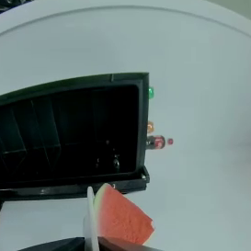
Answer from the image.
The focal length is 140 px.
**Question:** Seen from the camera, which is farther off, point (139, 129) or point (180, 187)?
**Answer:** The farther one is point (180, 187).

**Question:** Seen from the camera, which is farther off, point (0, 217) or point (109, 181)?
**Answer:** The farther one is point (0, 217).

**Question:** distance from camera to point (164, 87)?
**Answer:** 80.6 cm or so.

**Question:** What's the distance from my viewpoint to point (97, 119)?
**Answer:** Its depth is about 74.1 cm.

**Question:** Point (19, 141) — depth?
**Answer:** Around 67.8 cm.

**Question:** Let me check the distance from point (19, 141) to point (109, 181).
**Answer:** The distance is about 61.2 cm.

